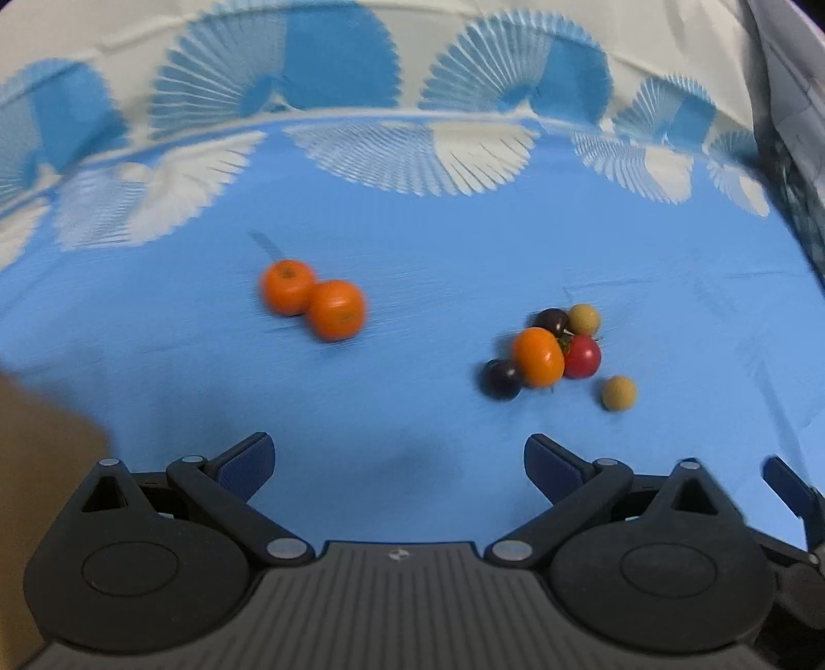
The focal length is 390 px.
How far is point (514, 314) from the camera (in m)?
0.273
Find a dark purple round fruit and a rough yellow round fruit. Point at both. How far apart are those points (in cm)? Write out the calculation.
Dark purple round fruit: at (502, 380), depth ≈ 23.3 cm
Rough yellow round fruit: at (620, 391), depth ≈ 23.4 cm
Difference in the image plane ≈ 8.9 cm
Depth difference = 23.4 − 23.3 = 0.1 cm
Straight-line distance = √(difference in the image plane² + depth difference²) = √(8.9² + 0.1²) = 8.9 cm
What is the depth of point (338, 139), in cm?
34.0
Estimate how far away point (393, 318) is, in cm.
26.1
